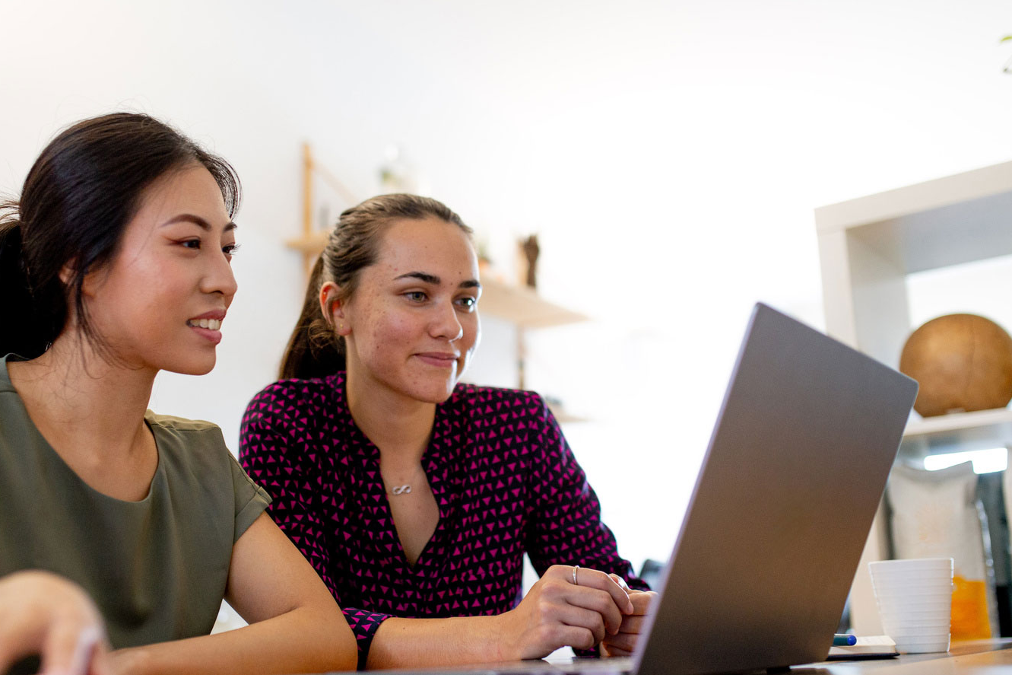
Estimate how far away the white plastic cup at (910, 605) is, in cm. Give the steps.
Edges: (910, 559), (910, 653)
Real size ≈ 10.0 cm
Size in pixels = 653 - 559 = 94 px
Focal length ≈ 1010 px
Distance = focal length · real size / size in pixels = 1010 · 10.0 / 94 = 107.4 cm
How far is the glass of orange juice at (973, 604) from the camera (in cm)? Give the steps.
Edges: (959, 575), (964, 640)
Real size ≈ 9.4 cm
Size in pixels = √((964 - 959)² + (640 - 575)²) = 65 px
Distance = focal length · real size / size in pixels = 1010 · 9.4 / 65 = 146.1 cm
